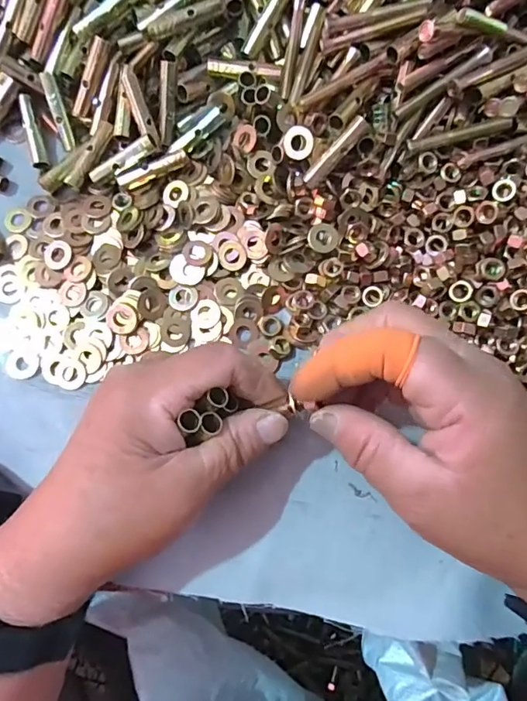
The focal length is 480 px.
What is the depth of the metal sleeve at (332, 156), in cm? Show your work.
Edges: (365, 120), (306, 186)
True size: about 4.8 cm
Size in pixels = sqrt((365 - 306)^2 + (186 - 120)^2) = 89 px
Distance = focal length * true size / size in pixels = 480 * 4.8 / 89 = 25.9 cm
